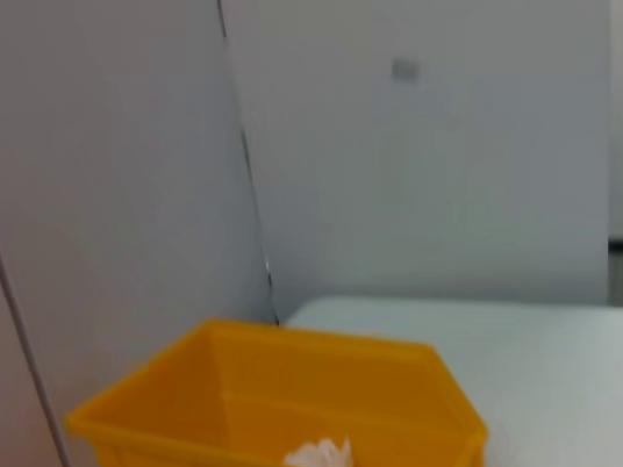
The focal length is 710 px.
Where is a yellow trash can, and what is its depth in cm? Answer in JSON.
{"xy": [395, 407], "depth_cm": 46.8}
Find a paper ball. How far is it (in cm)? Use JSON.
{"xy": [324, 459], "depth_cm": 48.2}
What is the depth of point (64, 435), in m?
0.51
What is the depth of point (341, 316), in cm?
77.1
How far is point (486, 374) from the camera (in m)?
0.62
